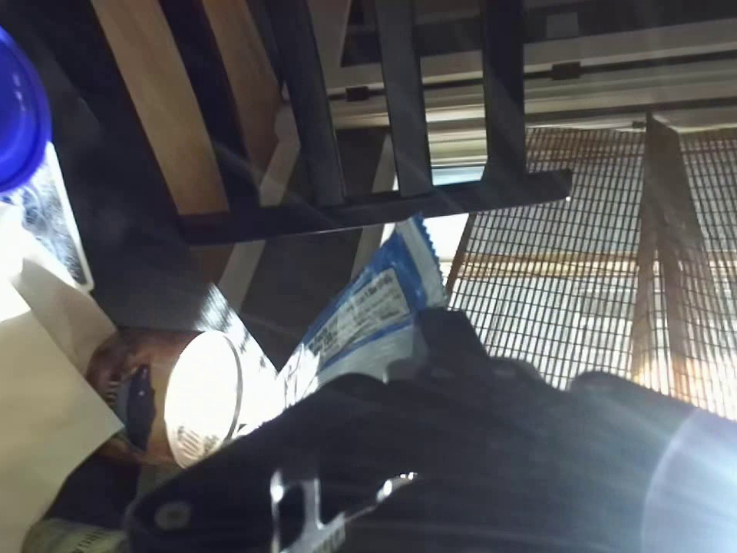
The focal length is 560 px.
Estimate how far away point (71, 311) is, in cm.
31.5
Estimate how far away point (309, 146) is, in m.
0.79
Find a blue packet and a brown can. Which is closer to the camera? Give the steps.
Blue packet: at (357, 339), depth ≈ 17.8 cm
Brown can: at (166, 375), depth ≈ 31.2 cm
Depths: 17.8 < 31.2
Closer: blue packet
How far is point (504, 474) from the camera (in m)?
0.10
